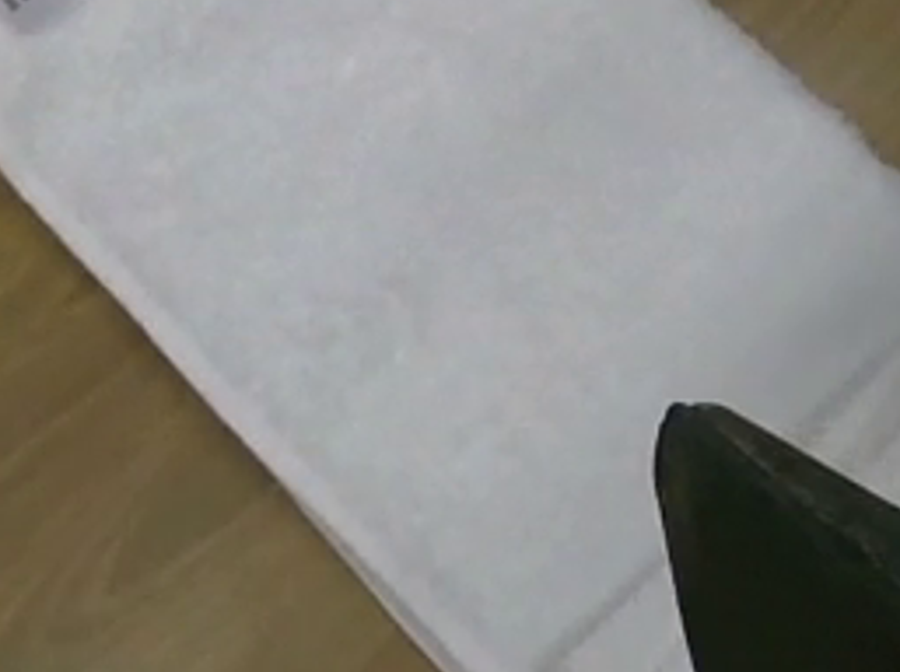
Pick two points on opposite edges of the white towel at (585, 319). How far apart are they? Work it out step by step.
Actual span ≈ 20.5 cm
Endpoints: (339, 554), (815, 100)
Span in pixels = √((815 - 339)² + (554 - 100)²) = 658 px
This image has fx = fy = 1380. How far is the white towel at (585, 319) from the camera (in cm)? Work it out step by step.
Distance = focal length × actual span / span in pixels = 1380 × 20.5 / 658 = 43.0 cm
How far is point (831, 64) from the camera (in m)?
0.44
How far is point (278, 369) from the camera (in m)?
0.41
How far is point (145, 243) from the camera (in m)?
0.42
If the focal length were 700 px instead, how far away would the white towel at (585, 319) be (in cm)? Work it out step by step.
Distance = focal length × actual span / span in pixels = 700 × 20.5 / 658 = 21.8 cm
